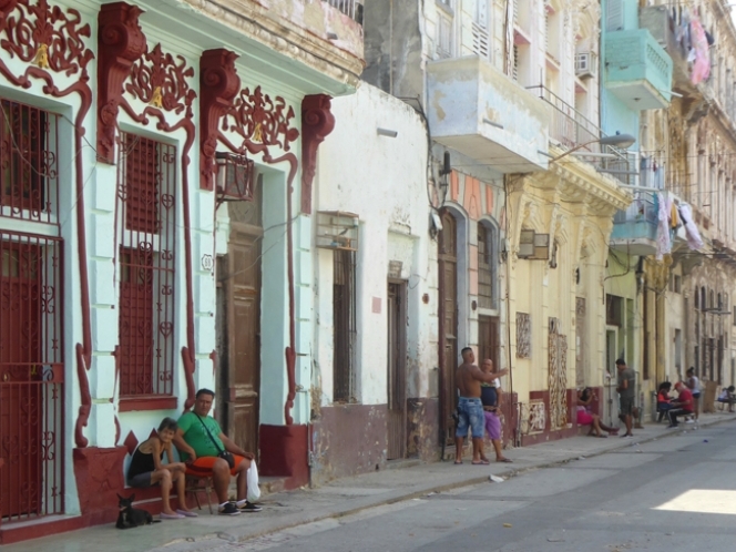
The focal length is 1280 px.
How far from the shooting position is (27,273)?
10.6 meters

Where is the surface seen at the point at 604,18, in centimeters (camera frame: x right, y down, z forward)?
(544, -592, 2946)

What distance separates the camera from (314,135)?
14979 millimetres

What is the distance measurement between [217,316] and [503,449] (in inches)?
351

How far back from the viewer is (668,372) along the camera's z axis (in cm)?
3618

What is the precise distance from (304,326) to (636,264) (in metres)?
19.2

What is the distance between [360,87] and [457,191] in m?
4.00

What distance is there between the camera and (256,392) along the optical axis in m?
14.6

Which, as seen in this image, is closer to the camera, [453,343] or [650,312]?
[453,343]

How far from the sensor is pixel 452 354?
2015cm

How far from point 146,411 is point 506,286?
442 inches

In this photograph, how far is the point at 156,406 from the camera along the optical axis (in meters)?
12.0

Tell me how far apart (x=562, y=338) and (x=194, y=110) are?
46.8 feet

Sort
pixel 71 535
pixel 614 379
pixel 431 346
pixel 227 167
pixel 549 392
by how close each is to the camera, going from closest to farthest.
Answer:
pixel 71 535 < pixel 227 167 < pixel 431 346 < pixel 549 392 < pixel 614 379

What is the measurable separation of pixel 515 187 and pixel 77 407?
1284cm

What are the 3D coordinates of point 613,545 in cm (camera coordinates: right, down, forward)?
(194, 213, 1013)

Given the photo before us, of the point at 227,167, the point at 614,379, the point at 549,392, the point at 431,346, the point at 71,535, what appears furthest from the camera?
the point at 614,379

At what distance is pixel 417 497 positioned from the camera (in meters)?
14.2

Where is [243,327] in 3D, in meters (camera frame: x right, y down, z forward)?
(-1.40, 0.58, 14.35)

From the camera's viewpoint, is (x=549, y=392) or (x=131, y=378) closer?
(x=131, y=378)

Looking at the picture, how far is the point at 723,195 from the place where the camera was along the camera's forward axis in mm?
46813

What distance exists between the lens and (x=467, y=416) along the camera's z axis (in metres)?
18.3

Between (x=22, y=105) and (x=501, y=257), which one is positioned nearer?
(x=22, y=105)
